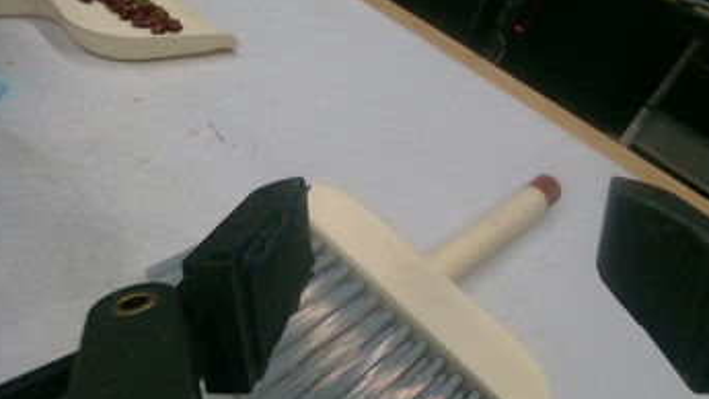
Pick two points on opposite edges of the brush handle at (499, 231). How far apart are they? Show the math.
Actual span ≈ 1.9 cm
Opposite edges: (487, 214), (506, 241)
Span in pixels = sqrt((506 - 487)^2 + (241 - 214)^2) = 33 px
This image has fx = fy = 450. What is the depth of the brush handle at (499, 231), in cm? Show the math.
Depth = focal length * actual span / span in pixels = 450 * 1.9 / 33 = 25.9 cm
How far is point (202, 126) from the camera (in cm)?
27.6
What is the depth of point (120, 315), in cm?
6.2
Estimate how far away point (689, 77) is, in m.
1.466
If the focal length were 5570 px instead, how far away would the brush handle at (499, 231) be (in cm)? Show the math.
Depth = focal length * actual span / span in pixels = 5570 * 1.9 / 33 = 320.7 cm
